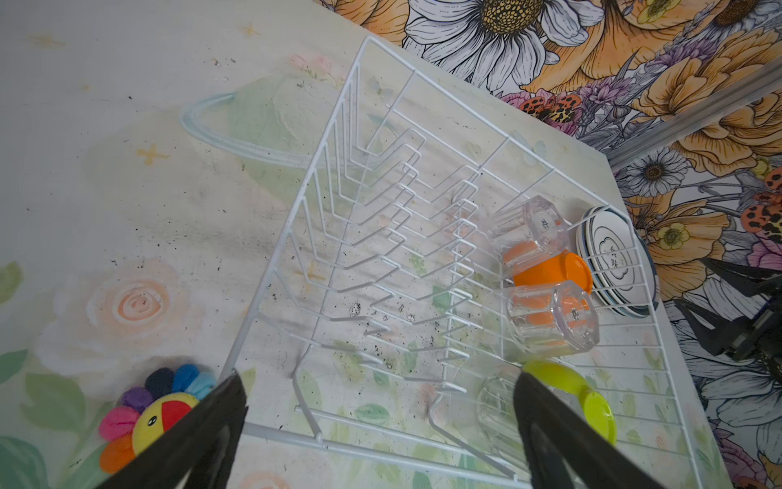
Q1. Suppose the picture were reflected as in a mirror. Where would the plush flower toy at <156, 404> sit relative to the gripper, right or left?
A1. right

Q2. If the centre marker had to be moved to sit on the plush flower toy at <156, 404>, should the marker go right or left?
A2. left

